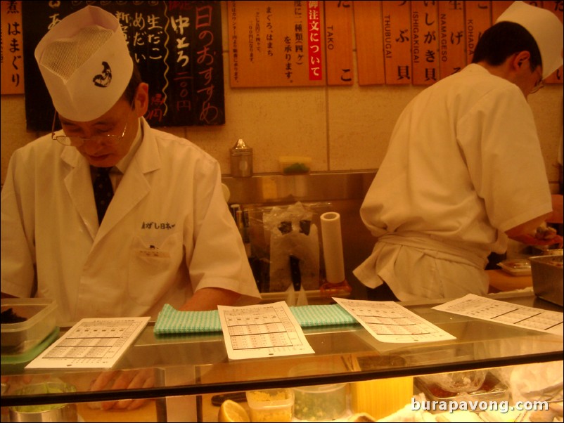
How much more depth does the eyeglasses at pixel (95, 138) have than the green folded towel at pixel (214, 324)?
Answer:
0.28 meters more distance.
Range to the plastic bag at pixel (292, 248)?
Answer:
It's 1.81 meters away.
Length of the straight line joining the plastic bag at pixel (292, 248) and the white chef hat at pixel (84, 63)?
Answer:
The distance is about 0.69 meters.
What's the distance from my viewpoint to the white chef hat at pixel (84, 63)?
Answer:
1.42 meters or so.
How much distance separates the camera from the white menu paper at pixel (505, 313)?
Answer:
Looks like 1.24 meters.
